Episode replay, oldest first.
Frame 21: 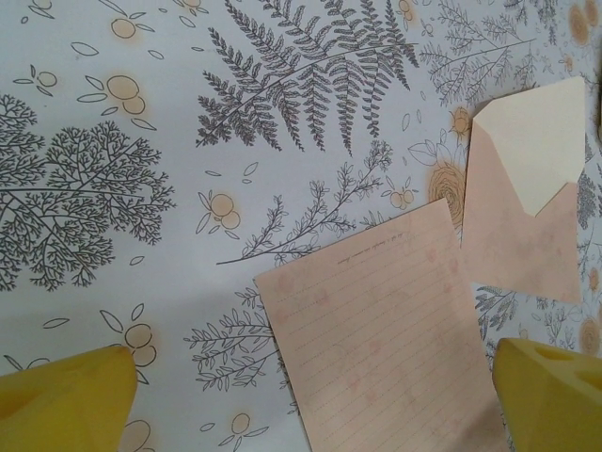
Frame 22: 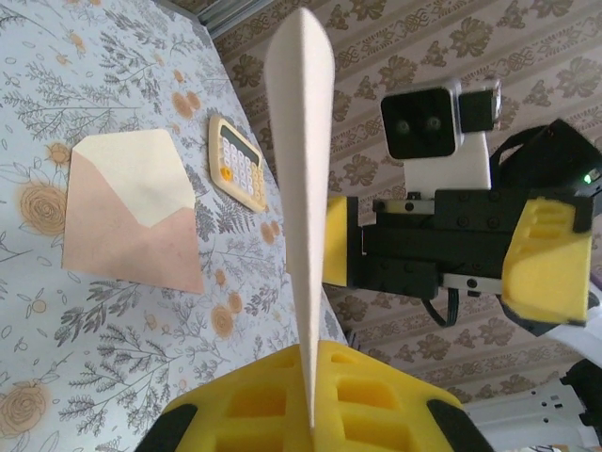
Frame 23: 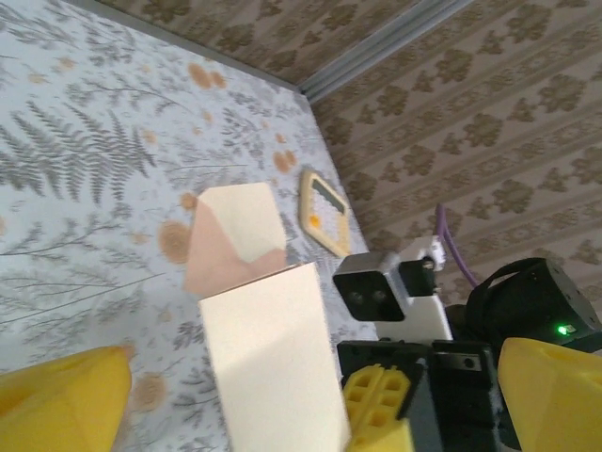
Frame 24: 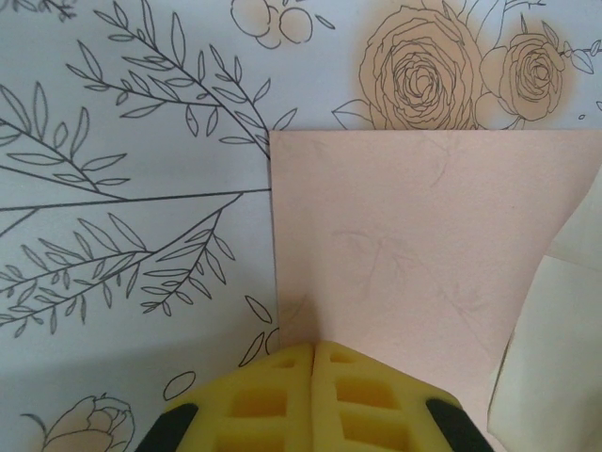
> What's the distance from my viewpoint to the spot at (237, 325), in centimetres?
8.7cm
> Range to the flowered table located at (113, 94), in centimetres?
7.3cm
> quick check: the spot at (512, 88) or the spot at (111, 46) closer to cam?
The spot at (111, 46)
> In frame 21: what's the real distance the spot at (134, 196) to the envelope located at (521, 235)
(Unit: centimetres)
27.2cm
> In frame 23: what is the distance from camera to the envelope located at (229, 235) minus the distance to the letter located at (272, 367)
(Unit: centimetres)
29.4cm
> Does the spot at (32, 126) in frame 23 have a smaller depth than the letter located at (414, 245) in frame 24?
No
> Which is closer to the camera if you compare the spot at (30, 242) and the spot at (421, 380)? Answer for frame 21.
The spot at (30, 242)
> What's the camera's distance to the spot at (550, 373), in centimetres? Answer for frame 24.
11.9cm
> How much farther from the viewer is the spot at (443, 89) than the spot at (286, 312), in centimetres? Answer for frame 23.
57.5cm
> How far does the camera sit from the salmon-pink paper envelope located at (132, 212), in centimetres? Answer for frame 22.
36.5cm
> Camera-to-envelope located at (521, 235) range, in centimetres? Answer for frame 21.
28.0cm
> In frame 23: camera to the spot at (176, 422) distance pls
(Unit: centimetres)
30.7cm
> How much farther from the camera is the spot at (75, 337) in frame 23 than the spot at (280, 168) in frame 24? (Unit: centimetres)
18.1cm
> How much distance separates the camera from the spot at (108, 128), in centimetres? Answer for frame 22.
37.6cm
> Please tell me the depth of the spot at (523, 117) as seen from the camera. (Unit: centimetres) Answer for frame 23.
67.8cm
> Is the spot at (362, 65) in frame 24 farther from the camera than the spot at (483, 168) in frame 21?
No
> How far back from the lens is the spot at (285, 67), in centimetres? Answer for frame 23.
75.3cm
